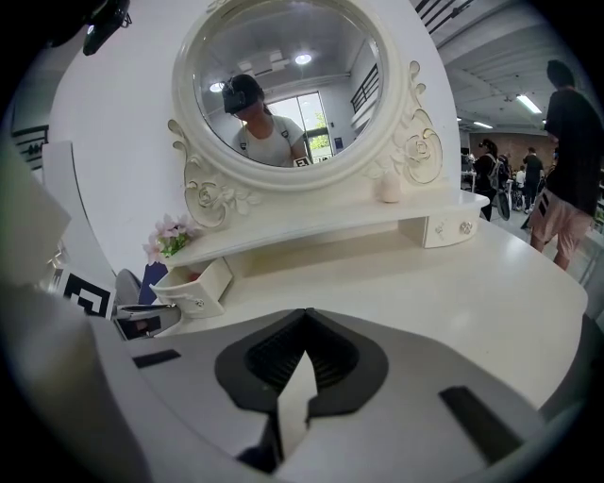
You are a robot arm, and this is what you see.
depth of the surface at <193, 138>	23 centimeters
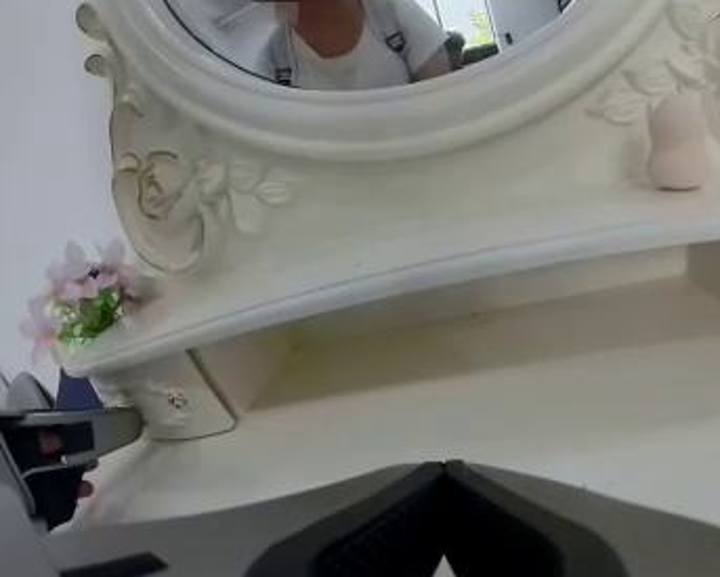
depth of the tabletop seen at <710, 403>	9 centimeters
